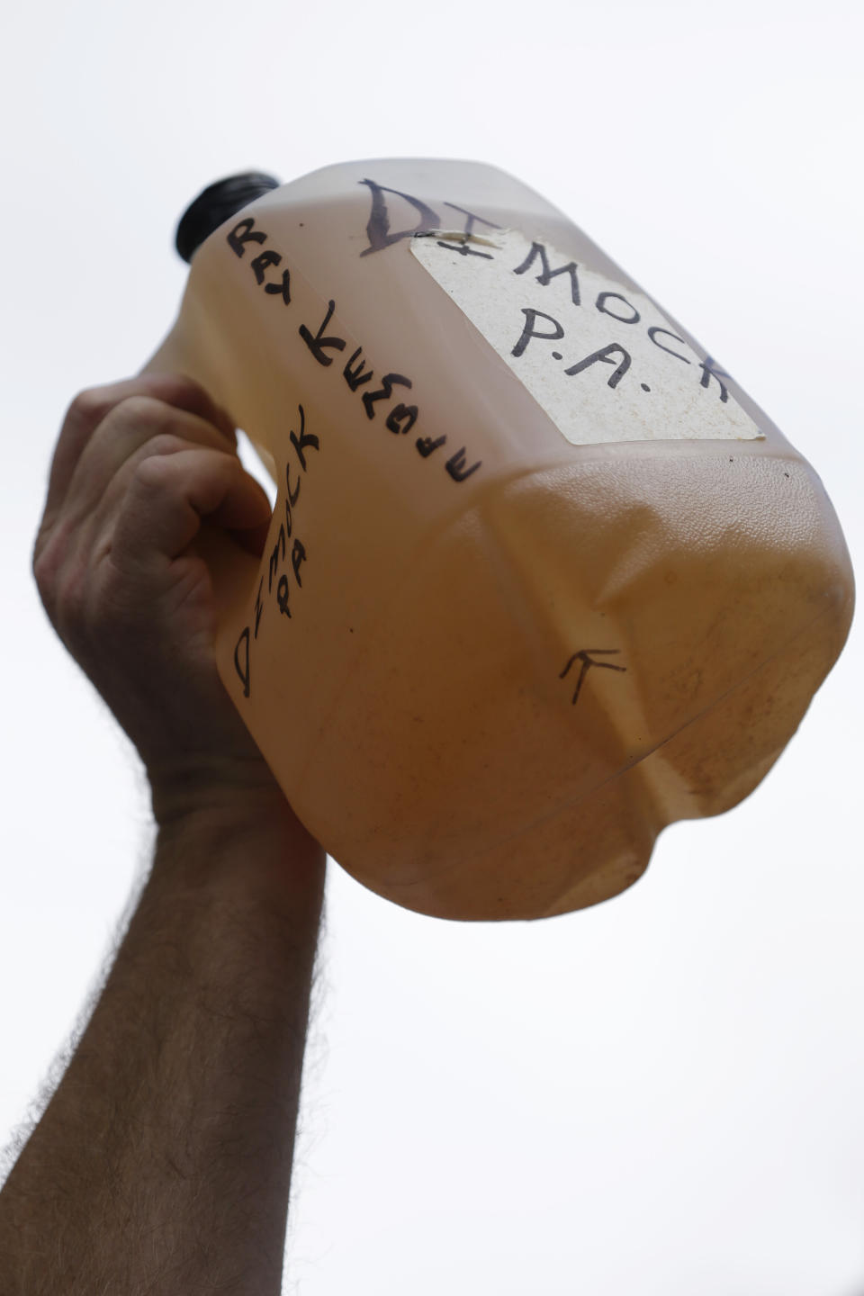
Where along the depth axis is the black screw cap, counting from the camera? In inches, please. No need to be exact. 19 inches.
